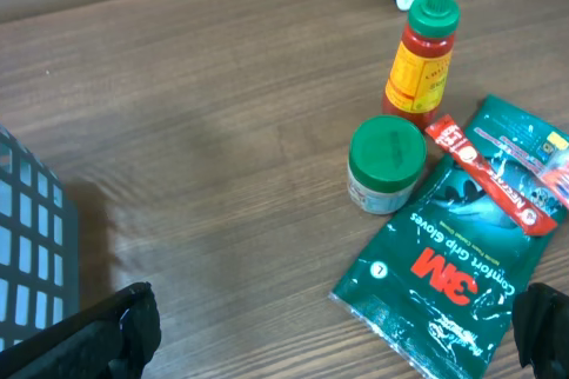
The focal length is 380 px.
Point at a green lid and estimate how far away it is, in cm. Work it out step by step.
Pixel: (386, 150)
Opposite edges: (378, 191), (396, 117)
Size in the image = √((396 - 378)² + (191 - 117)²) = 76 px
True size ≈ 6.9 cm
Depth = focal length × true size / size in the image = 380 × 6.9 / 76 = 34.5 cm
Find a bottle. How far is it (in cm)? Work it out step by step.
Pixel: (413, 95)
Opposite edges: (401, 40), (450, 55)
Size in the image = √((450 - 401)² + (55 - 40)²) = 51 px
True size ≈ 4.5 cm
Depth = focal length × true size / size in the image = 380 × 4.5 / 51 = 33.5 cm
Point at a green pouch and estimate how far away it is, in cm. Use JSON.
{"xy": [436, 278], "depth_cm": 34.4}
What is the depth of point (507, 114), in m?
0.43
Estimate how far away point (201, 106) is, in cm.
44.8
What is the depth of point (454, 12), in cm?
30.2
